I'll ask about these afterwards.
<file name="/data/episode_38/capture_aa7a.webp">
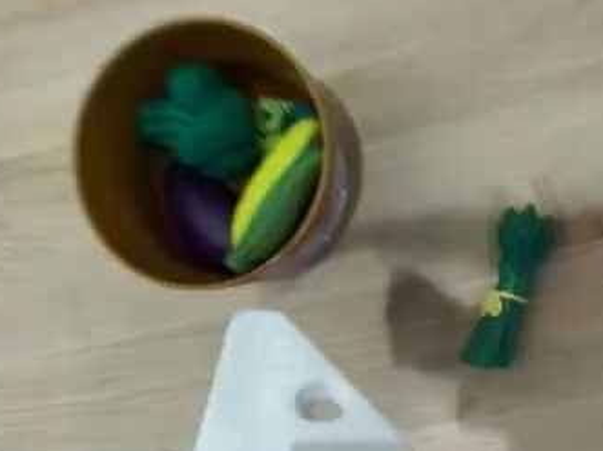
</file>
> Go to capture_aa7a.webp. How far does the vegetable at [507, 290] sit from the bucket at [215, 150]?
About 7.4 inches.
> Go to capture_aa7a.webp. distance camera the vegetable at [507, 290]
It's 15.0 inches away.
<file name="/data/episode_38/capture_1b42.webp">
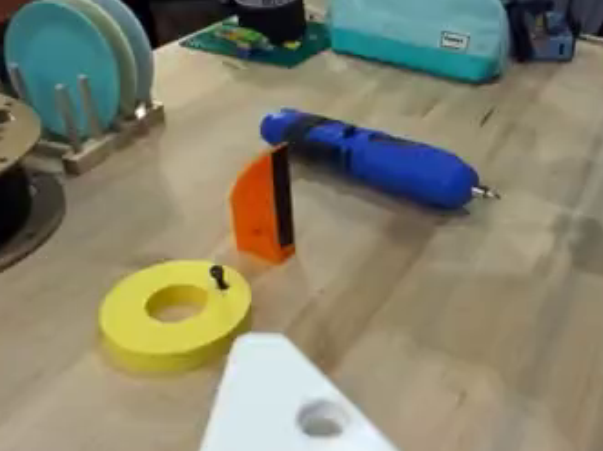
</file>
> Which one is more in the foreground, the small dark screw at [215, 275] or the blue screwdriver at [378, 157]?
The nearer one is the small dark screw.
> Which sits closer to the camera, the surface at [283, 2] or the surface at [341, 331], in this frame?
the surface at [341, 331]
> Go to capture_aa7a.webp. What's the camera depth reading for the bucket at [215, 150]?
I'd say 15.4 inches.
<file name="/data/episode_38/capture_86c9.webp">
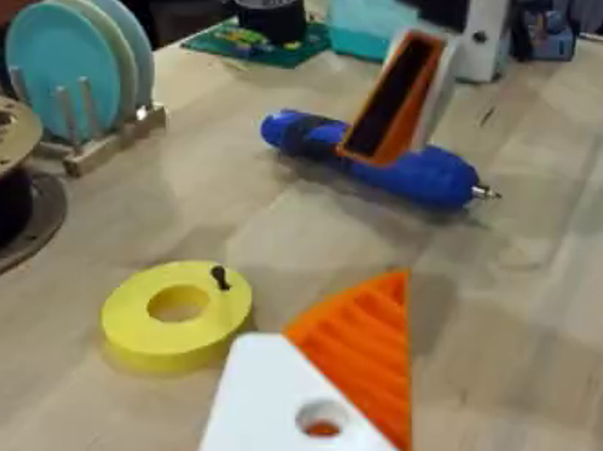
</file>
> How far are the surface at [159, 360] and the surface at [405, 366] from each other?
About 10.1 inches apart.
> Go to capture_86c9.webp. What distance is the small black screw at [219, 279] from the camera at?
That's 16.8 inches.
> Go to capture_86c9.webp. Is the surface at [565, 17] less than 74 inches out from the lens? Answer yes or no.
yes
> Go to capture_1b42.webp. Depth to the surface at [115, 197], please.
The camera is 22.0 inches from the surface at [115, 197].
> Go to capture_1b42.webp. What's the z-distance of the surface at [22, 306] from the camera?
Estimated at 17.7 inches.
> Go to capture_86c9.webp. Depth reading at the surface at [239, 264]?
Roughly 18.8 inches from the viewpoint.
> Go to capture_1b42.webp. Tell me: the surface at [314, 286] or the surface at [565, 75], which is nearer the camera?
Closer: the surface at [314, 286]
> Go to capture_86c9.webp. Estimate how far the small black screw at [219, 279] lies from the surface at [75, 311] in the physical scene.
Somewhere around 3.7 inches.
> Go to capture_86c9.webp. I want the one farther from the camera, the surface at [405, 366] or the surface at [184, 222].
The surface at [184, 222], I'd say.
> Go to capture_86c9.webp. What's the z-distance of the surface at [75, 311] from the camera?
About 17.5 inches from the camera.
